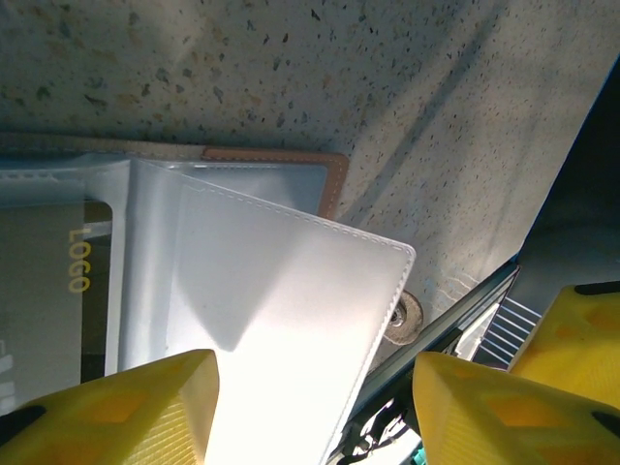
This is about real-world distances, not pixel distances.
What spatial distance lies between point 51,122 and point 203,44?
37mm

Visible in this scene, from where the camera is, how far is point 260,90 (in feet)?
0.339

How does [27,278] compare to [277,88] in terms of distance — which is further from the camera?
[277,88]

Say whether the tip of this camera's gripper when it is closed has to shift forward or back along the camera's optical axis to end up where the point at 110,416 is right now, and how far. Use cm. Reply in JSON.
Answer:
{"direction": "back", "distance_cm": 2.8}

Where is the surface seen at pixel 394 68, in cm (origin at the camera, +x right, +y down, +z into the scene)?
(3.2, -6.1, 14.1)

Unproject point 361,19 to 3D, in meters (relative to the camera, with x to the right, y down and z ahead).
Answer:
(0.016, -0.067, 0.118)

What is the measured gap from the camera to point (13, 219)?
2.62 inches

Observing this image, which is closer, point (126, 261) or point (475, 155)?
point (126, 261)

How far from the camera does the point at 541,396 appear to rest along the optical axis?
6.7 centimetres

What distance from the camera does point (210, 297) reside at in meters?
0.095

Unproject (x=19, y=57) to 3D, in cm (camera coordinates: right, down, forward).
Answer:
(-5.1, -3.0, 6.5)

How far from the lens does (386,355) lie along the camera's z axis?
12.70 inches

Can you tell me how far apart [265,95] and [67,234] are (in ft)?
0.201

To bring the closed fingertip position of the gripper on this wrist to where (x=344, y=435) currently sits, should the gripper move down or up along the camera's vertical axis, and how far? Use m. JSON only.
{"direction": "down", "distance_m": 0.143}

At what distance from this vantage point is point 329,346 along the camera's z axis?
0.084 m

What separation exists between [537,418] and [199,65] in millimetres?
101

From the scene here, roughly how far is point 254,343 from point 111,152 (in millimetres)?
55

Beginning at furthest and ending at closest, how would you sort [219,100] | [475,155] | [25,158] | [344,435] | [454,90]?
[344,435], [475,155], [454,90], [219,100], [25,158]

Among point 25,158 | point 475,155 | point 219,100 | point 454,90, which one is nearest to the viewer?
point 25,158

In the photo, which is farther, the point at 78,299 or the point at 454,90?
the point at 454,90

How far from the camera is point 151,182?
0.087m

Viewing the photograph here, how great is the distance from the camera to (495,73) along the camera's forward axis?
206 mm

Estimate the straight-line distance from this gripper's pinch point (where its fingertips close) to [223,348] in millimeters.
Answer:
24

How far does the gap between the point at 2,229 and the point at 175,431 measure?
47mm

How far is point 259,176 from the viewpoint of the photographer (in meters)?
0.114

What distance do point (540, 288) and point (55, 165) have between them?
25.90 inches

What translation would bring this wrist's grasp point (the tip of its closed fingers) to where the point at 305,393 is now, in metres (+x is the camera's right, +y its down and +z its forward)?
(-0.002, 0.005, -0.002)
